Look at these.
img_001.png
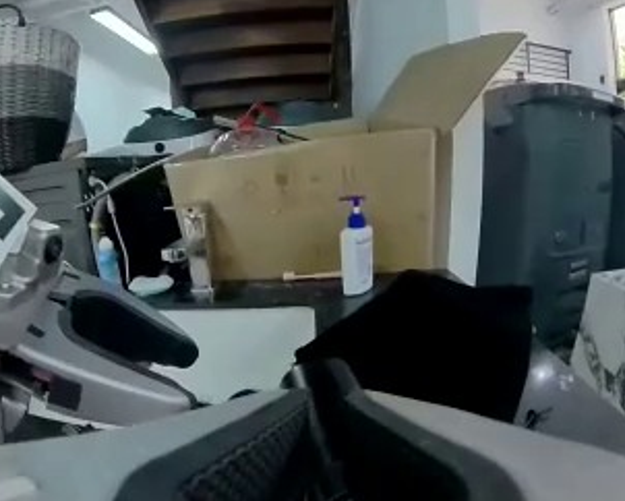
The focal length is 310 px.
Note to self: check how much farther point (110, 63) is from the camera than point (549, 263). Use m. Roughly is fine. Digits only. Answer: 1.8
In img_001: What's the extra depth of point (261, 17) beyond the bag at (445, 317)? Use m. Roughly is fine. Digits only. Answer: 1.3
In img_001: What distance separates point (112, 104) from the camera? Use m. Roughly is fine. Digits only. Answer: 2.7
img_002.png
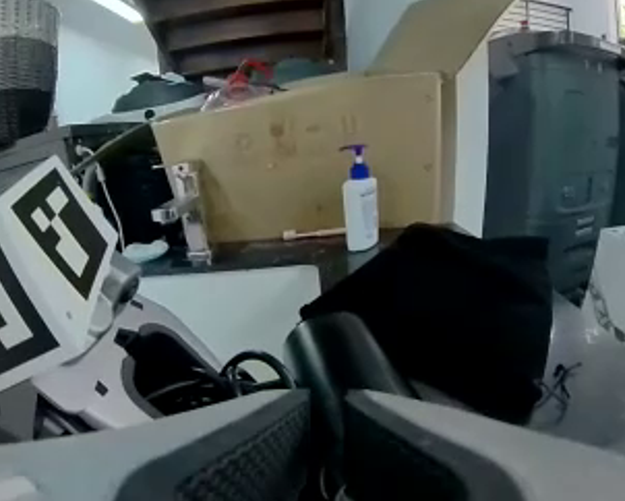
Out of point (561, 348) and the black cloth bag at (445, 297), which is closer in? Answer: point (561, 348)
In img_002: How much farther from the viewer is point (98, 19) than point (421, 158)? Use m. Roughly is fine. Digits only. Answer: 1.8
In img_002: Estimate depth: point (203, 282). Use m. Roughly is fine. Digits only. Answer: 0.5
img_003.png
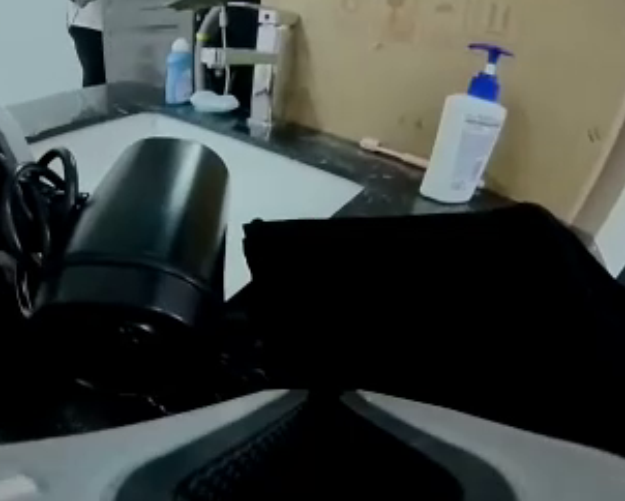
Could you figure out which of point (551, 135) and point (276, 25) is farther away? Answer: point (276, 25)
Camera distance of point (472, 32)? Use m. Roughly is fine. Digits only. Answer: 0.3
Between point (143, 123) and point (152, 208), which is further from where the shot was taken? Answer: point (143, 123)
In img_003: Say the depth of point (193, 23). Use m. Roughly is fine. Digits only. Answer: 0.6
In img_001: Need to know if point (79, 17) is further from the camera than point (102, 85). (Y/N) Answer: N
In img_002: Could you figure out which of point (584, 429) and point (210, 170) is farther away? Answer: point (210, 170)
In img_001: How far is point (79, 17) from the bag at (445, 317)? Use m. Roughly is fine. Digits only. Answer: 3.6
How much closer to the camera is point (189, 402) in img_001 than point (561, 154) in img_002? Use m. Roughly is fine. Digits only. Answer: 0.6
